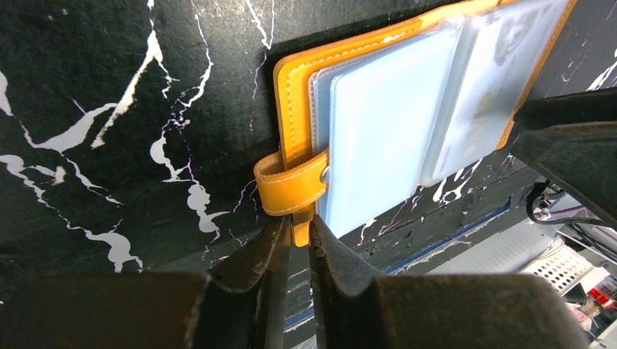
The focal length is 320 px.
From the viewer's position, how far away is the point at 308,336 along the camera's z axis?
28.4 cm

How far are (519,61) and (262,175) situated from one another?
13.7 cm

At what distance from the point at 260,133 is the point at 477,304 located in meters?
0.09

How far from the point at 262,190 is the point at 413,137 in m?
0.07

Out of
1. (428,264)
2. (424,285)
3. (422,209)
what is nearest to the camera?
(424,285)

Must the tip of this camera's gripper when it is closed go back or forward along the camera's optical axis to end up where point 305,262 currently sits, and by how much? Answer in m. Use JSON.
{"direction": "forward", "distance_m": 0.047}

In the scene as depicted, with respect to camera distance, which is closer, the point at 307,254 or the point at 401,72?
the point at 401,72

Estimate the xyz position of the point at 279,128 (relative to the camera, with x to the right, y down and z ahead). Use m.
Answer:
(-0.009, -0.018, 0.117)

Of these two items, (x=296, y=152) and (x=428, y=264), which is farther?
(x=428, y=264)

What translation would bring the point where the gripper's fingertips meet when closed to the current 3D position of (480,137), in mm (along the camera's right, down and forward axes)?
(104, -41, 29)

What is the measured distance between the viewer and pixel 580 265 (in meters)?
0.75

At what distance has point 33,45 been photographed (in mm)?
68

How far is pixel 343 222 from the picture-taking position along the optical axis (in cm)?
15.5

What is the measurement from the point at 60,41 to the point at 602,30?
0.914ft

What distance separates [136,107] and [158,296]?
0.07m

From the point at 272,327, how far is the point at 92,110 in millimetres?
74

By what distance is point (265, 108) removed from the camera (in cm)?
10.9

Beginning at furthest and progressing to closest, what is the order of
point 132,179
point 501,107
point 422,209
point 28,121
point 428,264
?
point 428,264
point 422,209
point 501,107
point 132,179
point 28,121

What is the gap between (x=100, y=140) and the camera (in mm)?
88

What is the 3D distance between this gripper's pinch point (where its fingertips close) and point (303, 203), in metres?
0.02

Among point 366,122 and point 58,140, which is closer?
point 58,140

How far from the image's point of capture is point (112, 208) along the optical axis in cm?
10.4

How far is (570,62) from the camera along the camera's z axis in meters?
0.20

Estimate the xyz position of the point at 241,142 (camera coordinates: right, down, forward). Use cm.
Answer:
(-2.2, -1.3, 11.3)

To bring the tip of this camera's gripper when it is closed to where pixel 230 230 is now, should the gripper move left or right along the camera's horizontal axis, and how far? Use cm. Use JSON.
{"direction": "left", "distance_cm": 3.0}

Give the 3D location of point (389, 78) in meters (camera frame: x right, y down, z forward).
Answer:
(0.031, -0.035, 0.112)

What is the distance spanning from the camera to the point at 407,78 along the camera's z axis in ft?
0.39
